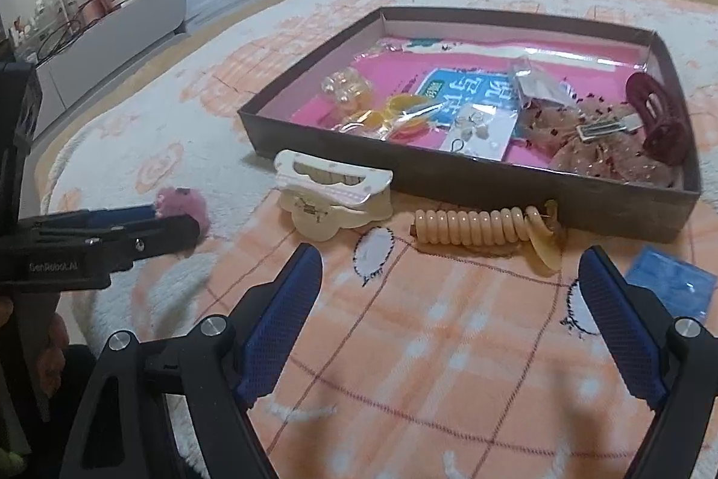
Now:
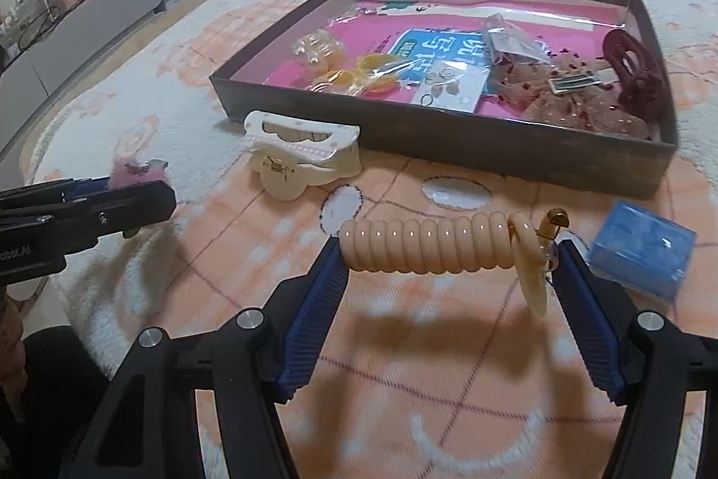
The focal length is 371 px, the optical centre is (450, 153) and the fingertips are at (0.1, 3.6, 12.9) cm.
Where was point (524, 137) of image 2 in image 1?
[553, 185]
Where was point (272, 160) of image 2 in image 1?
[305, 202]
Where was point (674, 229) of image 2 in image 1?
[697, 273]
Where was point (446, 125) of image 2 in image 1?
[476, 171]
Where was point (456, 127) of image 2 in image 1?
[487, 174]
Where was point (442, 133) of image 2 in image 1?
[472, 177]
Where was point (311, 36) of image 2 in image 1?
[340, 74]
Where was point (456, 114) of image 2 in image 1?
[487, 163]
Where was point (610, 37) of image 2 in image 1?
[633, 79]
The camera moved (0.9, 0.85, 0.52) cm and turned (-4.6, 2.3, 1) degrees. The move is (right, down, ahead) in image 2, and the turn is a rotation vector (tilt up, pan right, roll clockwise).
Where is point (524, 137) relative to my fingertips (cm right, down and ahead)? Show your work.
Same point in image 1: (553, 185)
Lens distortion: too large to triangulate
Depth ≈ 17.1 cm
Right of the camera = (x - centre x) * depth / focal length = (524 - 450) * 17.1 / 371 = 3.4 cm
Down from the camera = (y - centre y) * depth / focal length = (137 - 153) * 17.1 / 371 = -0.7 cm
Offset = (right, down, depth) - fingertips = (3.4, -0.7, 17.1) - (0.1, 3.6, 12.9) = (3.3, -4.3, 4.2) cm
Between the fingers? no
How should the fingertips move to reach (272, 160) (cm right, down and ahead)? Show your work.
Same point in image 1: (305, 202)
Lens distortion: too large to triangulate
Depth ≈ 18.0 cm
Right of the camera ≈ -9.4 cm
Down from the camera ≈ 0.4 cm
Offset = (right, down, depth) - fingertips = (-9.4, 0.4, 18.0) - (0.1, 3.6, 12.9) = (-9.5, -3.2, 5.1) cm
Between the fingers? no
